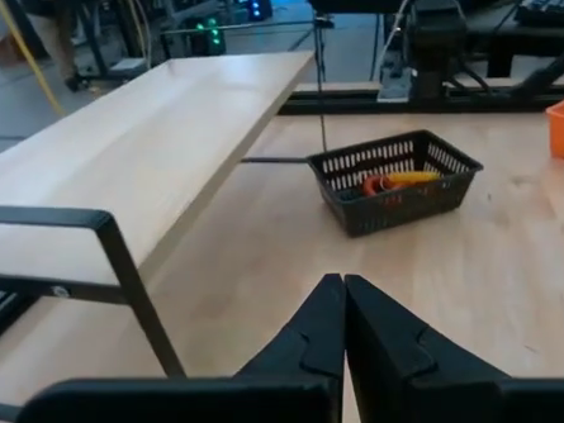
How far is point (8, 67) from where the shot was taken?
449.6 cm

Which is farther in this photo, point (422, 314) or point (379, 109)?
point (379, 109)

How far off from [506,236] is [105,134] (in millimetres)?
372

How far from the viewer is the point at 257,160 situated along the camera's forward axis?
59.7 cm

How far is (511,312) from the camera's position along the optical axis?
31.2cm

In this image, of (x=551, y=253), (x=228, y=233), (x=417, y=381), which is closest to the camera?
(x=417, y=381)

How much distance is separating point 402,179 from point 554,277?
177 mm

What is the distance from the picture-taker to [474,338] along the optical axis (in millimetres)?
297

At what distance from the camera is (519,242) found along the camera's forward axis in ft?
1.232

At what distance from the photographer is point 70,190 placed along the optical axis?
0.260 meters

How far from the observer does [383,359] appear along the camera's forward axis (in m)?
0.068

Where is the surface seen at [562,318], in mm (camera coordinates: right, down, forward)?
(214, 82, 299)

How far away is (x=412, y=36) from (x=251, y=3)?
418.8cm

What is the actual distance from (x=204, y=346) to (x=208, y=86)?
248 millimetres

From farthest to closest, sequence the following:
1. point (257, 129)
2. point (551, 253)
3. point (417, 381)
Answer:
point (551, 253) > point (257, 129) > point (417, 381)

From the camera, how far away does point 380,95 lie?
693 millimetres

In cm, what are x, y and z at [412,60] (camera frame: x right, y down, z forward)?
(20.7, -23.9, 64.0)

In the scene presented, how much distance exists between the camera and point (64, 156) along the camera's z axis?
12.13 inches

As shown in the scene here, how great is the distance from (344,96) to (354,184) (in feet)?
0.994

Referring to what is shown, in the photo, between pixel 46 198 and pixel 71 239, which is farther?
pixel 46 198

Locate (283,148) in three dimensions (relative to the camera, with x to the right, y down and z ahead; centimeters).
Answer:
(0.3, -9.4, 61.9)

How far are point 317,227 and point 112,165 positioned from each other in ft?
0.739

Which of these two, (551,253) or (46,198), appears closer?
(46,198)
